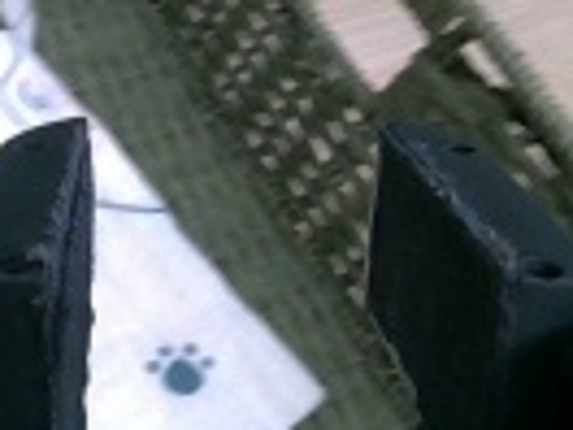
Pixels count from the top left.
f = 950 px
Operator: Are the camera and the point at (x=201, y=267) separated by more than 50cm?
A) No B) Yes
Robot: A)
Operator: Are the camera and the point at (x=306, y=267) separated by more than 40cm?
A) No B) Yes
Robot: A)
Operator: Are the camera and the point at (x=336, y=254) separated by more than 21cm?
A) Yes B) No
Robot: A)
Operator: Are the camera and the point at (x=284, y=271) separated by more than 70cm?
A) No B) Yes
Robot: A)
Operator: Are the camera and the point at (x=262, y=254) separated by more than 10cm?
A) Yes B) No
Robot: A)
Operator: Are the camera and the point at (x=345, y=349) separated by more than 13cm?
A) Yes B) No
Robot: A)
